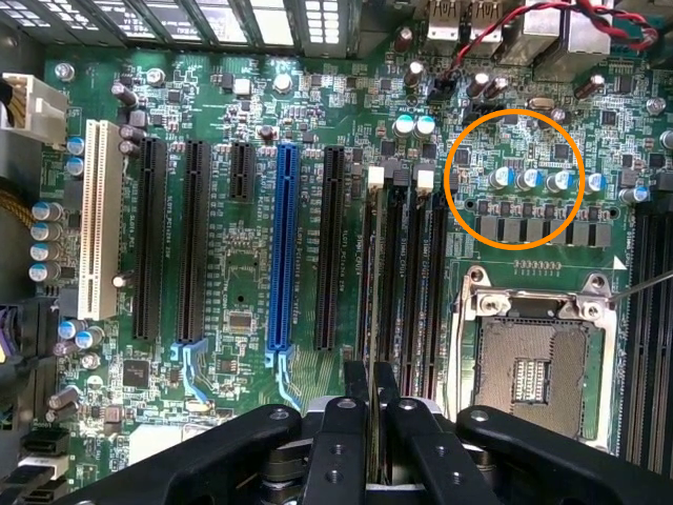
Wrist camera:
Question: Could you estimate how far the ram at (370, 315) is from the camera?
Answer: roughly 18.9 cm

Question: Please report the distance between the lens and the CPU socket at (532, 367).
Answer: roughly 18.9 cm

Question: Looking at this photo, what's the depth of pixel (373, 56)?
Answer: roughly 18.9 cm

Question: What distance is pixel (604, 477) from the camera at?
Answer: roughly 7.8 cm

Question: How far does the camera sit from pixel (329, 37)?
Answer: roughly 17.1 cm

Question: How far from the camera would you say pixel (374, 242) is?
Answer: roughly 18.8 cm

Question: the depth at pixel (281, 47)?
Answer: roughly 18.3 cm

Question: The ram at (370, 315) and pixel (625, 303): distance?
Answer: roughly 11.9 cm

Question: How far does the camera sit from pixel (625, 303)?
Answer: roughly 19.0 cm

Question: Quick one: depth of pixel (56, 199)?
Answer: roughly 19.0 cm

